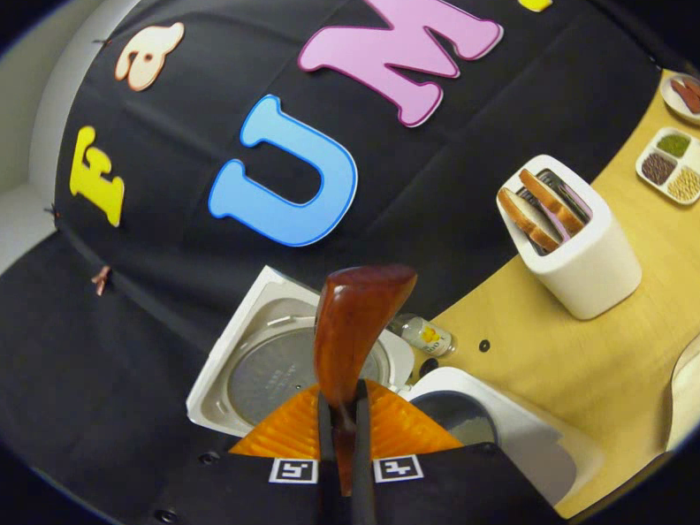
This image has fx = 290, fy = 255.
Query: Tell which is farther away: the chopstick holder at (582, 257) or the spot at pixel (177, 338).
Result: spot at pixel (177, 338)
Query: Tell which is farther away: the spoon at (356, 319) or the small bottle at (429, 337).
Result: small bottle
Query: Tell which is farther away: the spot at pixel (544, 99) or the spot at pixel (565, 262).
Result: spot at pixel (544, 99)
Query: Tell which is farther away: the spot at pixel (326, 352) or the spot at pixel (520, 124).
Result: spot at pixel (520, 124)
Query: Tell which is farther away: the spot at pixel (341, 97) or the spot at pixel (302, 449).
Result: spot at pixel (341, 97)
